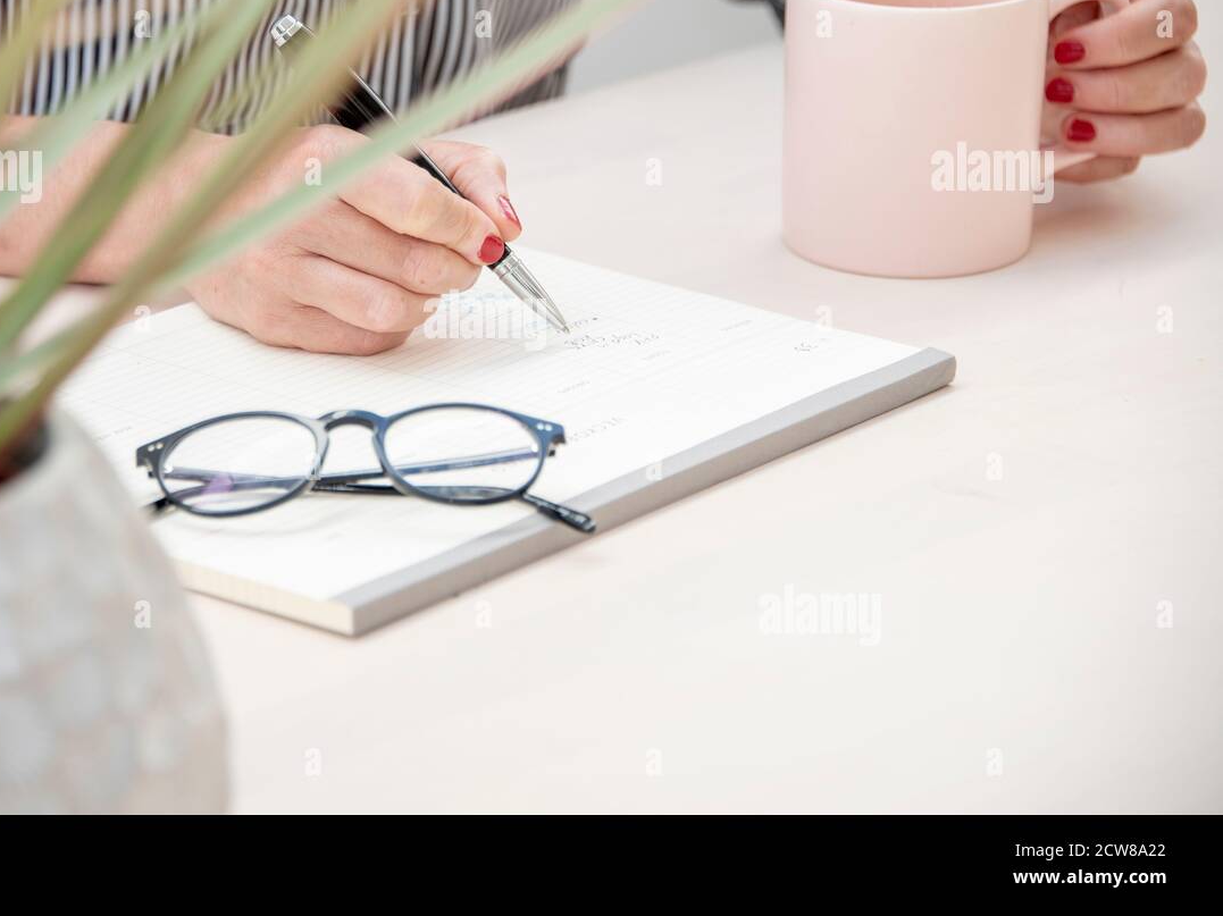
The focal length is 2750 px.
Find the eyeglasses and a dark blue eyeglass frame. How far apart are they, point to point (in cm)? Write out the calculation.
Eyeglasses: at (398, 443), depth ≈ 81.7 cm
Dark blue eyeglass frame: at (358, 478), depth ≈ 79.0 cm
Difference across the image ≈ 1.4 cm
Depth difference = 81.7 - 79.0 = 2.7 cm
Distance = √(difference across the image² + depth difference²) = √(1.4² + 2.7²) = 3.0 cm
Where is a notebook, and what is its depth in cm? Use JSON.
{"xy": [489, 349], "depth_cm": 89.8}
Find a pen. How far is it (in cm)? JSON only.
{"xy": [376, 112], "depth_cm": 92.0}
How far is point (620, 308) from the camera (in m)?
0.923
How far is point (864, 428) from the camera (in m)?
0.851
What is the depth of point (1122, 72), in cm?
103.5
